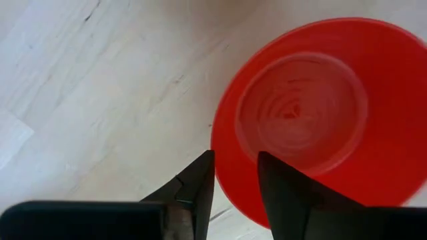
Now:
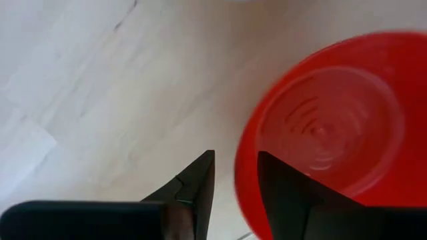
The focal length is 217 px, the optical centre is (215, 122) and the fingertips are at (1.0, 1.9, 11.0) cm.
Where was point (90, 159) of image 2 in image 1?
[68, 147]
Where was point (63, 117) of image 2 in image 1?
[39, 107]
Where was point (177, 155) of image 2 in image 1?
[153, 140]
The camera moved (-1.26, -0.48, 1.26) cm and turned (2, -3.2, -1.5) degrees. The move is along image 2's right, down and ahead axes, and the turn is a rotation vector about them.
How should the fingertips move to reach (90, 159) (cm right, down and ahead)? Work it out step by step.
Match in image 1: (68, 147)
Lens distortion: small, but the parallax is too slight for a reliable depth
Estimated depth ≈ 15.0 cm
Right of the camera = (x - centre x) × depth / focal length = (90 - 215) × 15.0 / 217 = -8.6 cm
Down from the camera = (y - centre y) × depth / focal length = (159 - 122) × 15.0 / 217 = 2.6 cm
Offset = (right, down, depth) - fingertips = (-8.6, 2.6, 15.0) - (1.0, 1.9, 11.0) = (-9.6, 0.7, 4.0) cm
Would the fingertips close on that exact spot? no
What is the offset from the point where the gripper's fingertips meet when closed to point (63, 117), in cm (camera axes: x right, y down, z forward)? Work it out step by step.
Match in image 1: (39, 107)
Lens distortion: small
Corrected for the turn = (39, 107) rotated by (-2, 3.2, 1.5) degrees = (59, 111)
Disparity in y = 111 - 117 = -6 px, too small to triangulate
Estimated depth ≈ 14.1 cm
Right of the camera = (x - centre x) × depth / focal length = (63 - 215) × 14.1 / 217 = -9.9 cm
Down from the camera = (y - centre y) × depth / focal length = (117 - 122) × 14.1 / 217 = -0.3 cm
Offset = (right, down, depth) - fingertips = (-9.9, -0.3, 14.1) - (1.0, 1.9, 11.0) = (-10.9, -2.2, 3.1) cm
Would the fingertips close on that exact spot? no
